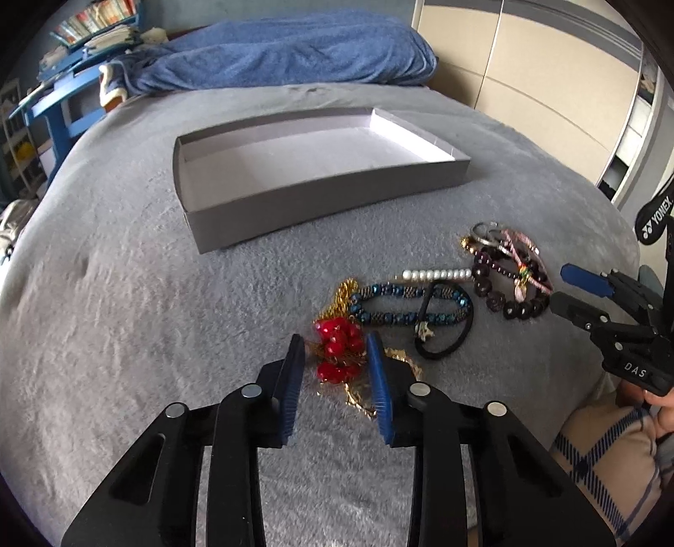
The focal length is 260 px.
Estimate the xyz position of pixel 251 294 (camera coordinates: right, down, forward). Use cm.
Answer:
(-5.0, 1.0, 14.8)

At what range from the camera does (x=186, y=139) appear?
238 millimetres

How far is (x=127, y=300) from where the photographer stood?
0.433 ft

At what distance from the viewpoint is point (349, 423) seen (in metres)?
0.11

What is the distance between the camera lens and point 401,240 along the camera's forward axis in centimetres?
19.2

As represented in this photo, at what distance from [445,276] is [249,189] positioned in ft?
0.59

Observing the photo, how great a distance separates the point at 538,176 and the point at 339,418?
55.4 cm

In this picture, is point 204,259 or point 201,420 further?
point 204,259

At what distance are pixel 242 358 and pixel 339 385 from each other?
0.166 ft

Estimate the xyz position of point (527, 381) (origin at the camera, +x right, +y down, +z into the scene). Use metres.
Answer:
(0.119, 0.064, 0.120)

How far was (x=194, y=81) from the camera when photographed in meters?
0.62

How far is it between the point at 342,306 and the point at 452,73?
74.69 inches

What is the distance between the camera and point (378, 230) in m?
0.20

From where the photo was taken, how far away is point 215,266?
159 mm

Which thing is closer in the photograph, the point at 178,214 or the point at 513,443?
the point at 513,443

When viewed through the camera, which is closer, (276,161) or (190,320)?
(190,320)

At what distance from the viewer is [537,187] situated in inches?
13.05
